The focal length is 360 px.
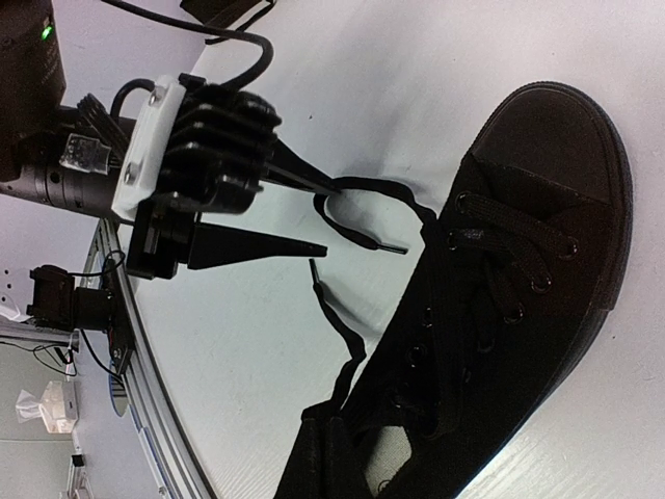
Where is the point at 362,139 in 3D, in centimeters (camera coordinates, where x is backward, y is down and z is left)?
(-24.1, -7.7, -2.6)

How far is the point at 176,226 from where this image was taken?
0.150 m

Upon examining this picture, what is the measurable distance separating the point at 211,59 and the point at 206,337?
1.264 ft

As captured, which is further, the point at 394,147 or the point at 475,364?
the point at 394,147

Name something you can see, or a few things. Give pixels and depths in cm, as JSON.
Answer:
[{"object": "shoe", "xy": [520, 260], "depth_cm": 12.1}]

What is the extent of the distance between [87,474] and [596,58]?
1.008 metres

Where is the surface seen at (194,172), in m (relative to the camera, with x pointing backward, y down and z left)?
(-0.086, -0.020, 0.033)

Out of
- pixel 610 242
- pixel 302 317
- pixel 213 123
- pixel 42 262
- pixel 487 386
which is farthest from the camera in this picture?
pixel 42 262

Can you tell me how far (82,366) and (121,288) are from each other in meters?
0.309

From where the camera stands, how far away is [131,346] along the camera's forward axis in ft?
1.366

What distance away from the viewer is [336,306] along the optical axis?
9.09 inches

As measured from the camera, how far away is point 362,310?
8.57 inches

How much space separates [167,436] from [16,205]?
0.474 meters

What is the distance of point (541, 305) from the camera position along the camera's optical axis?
4.71 inches

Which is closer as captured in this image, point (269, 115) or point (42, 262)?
point (269, 115)

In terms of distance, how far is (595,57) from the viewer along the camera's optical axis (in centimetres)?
14.0

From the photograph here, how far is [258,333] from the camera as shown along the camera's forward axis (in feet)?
0.907

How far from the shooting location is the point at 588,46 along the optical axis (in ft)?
0.470
